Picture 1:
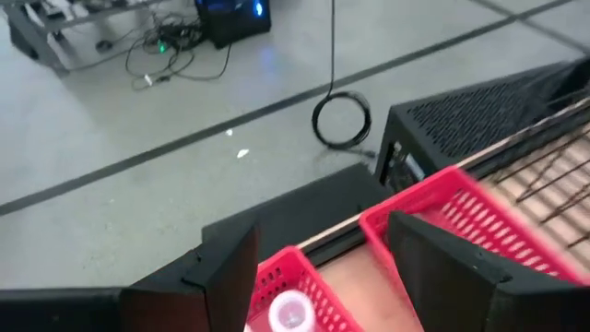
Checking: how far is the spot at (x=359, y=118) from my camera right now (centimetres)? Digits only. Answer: 148.9
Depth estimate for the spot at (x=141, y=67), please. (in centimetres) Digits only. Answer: 197.0
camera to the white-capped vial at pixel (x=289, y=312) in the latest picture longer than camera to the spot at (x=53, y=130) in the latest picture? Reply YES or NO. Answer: NO
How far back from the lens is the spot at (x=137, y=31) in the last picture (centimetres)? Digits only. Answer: 224.4
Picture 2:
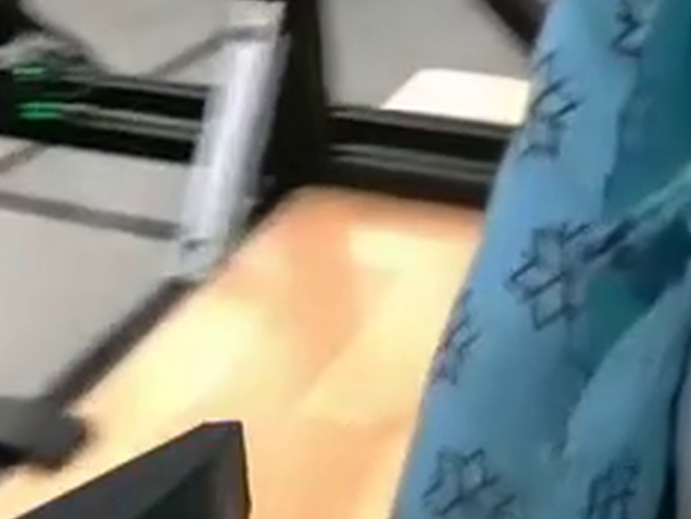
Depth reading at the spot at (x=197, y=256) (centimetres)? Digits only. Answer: 49.7
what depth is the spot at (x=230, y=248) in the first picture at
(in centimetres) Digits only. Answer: 7.5
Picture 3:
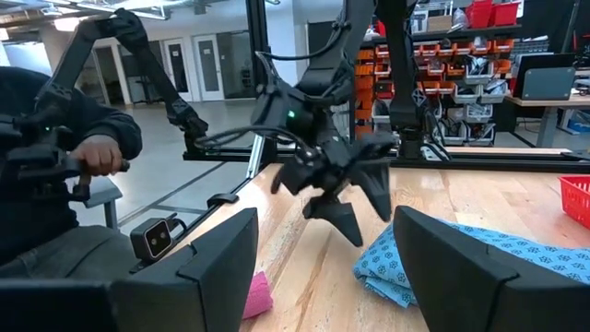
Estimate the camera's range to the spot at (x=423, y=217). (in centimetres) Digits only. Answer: 9.2
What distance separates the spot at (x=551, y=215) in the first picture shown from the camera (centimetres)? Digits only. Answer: 30.1
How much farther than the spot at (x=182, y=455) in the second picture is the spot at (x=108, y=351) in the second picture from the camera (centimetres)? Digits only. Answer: 35.2
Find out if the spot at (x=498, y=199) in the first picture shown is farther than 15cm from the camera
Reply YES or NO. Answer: YES
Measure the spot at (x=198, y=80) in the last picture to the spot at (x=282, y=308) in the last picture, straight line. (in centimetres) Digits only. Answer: 523.4
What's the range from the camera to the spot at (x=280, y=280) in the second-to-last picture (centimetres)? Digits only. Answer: 48.5
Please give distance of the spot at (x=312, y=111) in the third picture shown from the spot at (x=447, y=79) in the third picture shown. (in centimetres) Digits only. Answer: 203.9
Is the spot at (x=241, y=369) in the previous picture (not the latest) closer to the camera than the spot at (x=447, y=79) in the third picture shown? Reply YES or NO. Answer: YES
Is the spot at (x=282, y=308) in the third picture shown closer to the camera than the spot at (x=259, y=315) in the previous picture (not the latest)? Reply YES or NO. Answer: YES
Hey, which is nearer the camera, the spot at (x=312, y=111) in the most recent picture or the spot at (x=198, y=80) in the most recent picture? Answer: spot at (x=312, y=111) in the most recent picture
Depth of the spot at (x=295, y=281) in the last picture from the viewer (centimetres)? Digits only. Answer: 36.6
